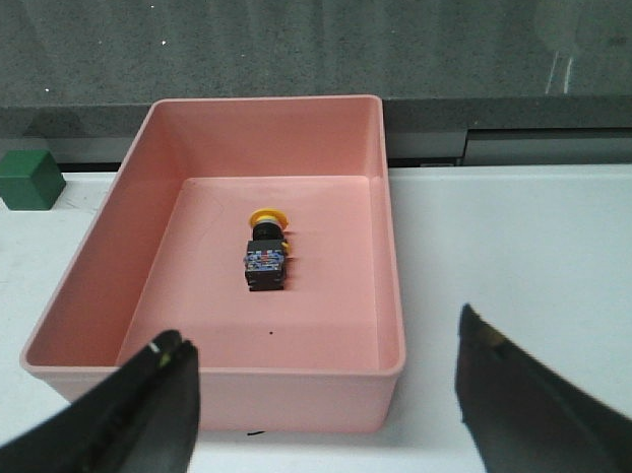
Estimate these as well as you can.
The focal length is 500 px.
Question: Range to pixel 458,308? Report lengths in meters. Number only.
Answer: 0.449

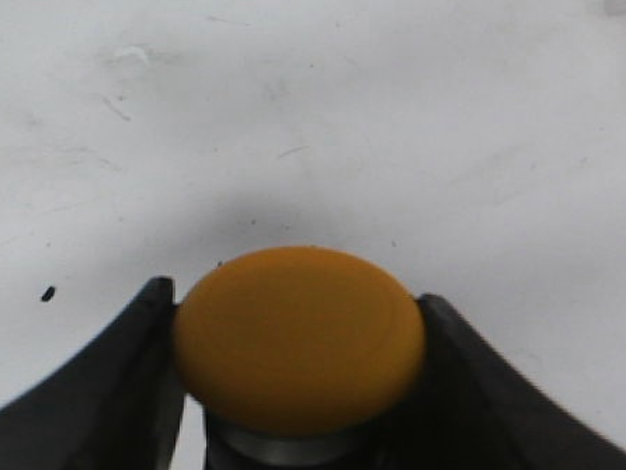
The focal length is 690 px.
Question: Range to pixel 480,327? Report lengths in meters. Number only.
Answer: 0.257

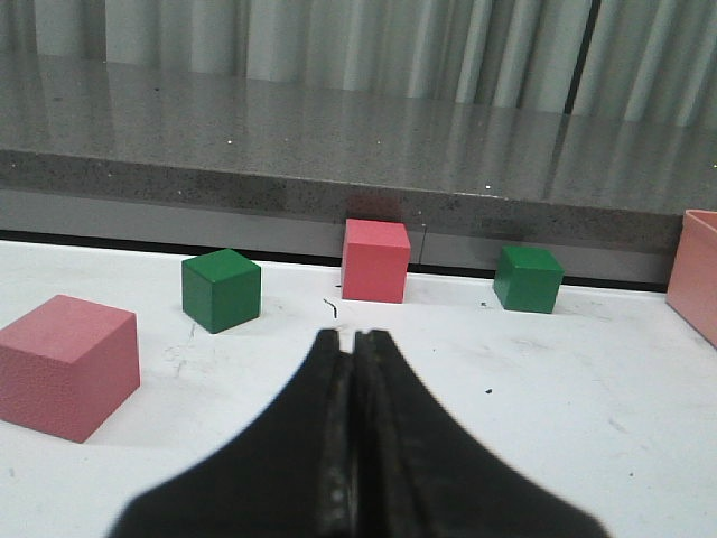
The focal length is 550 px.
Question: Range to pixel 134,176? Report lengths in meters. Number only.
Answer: 0.545

